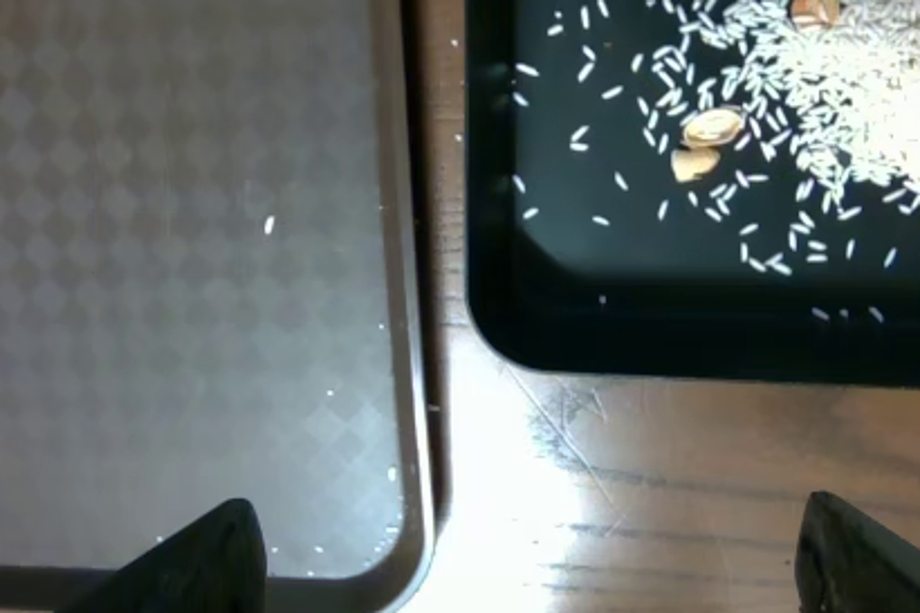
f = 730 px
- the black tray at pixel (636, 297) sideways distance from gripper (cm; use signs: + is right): 4
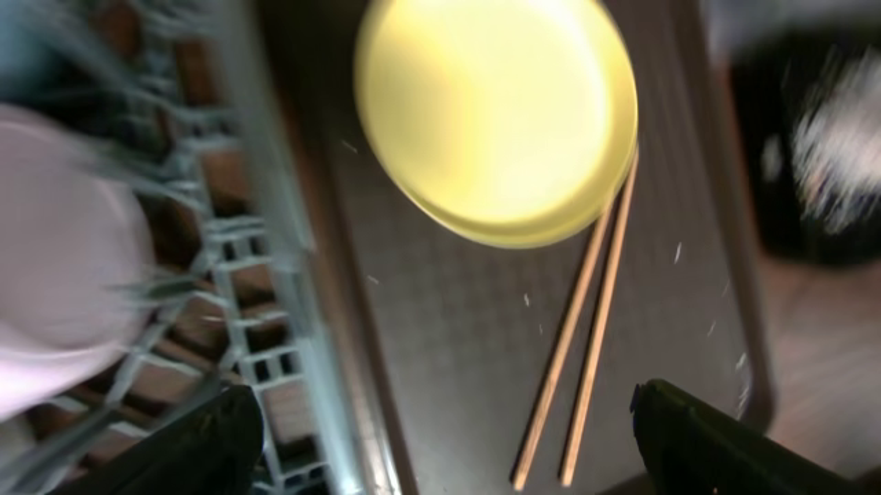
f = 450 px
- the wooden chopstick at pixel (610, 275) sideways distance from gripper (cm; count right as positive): 12
